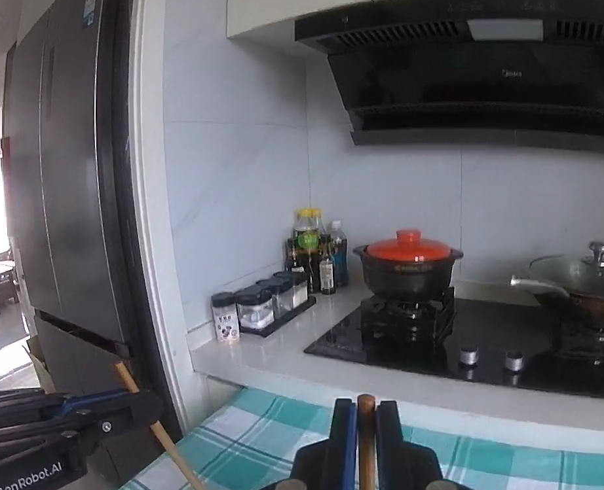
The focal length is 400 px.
How far away from the viewer does the surface at [422, 145] sit? In m, please. A rough figure will do. Number only.
1.09
Would the surface at [280, 462] be more than 1.3 meters from the camera in this shot? (yes/no)
No
How far is the surface at [597, 184] from where the picture was taken? In m, please. A rough figure will do. Number only.
0.84
Give the depth of the surface at [441, 350] relative to the camera. In m, please. A rough figure will do. Number only.
0.76
Estimate how far from the lens the surface at [19, 360] is. In m, please. A rough figure will do. Number only.
3.13
